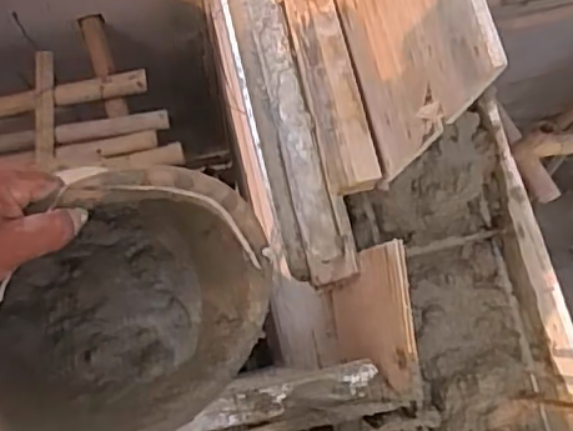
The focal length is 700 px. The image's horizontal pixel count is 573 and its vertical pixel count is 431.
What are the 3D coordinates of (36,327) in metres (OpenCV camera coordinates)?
(-0.214, 0.096, 0.591)

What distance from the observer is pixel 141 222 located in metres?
0.634

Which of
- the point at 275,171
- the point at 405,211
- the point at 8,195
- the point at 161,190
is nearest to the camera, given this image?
the point at 8,195

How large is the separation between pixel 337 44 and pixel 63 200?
305mm

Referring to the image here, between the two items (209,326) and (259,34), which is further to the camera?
(259,34)

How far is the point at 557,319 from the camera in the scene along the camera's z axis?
664 mm

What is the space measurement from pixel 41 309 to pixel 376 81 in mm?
351

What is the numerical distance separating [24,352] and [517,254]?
47.9 cm

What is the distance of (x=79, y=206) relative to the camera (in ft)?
1.462

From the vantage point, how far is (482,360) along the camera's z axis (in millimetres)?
699

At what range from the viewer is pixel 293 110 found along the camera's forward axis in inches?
29.36

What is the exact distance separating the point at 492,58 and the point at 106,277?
1.289 feet

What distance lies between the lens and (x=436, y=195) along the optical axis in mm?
685

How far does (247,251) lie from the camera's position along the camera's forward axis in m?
0.552

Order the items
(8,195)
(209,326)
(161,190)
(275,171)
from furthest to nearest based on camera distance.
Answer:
1. (275,171)
2. (209,326)
3. (161,190)
4. (8,195)

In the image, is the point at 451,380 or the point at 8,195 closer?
the point at 8,195

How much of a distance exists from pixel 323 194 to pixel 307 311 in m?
1.145

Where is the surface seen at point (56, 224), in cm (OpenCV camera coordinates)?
(-14.0, 0.5, 42.0)

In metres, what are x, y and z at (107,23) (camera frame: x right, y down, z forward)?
(-0.634, -0.683, 2.440)

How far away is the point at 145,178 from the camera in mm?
464

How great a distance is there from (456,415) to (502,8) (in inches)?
81.36

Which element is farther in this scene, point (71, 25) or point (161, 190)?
point (71, 25)

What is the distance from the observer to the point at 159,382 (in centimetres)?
61.0
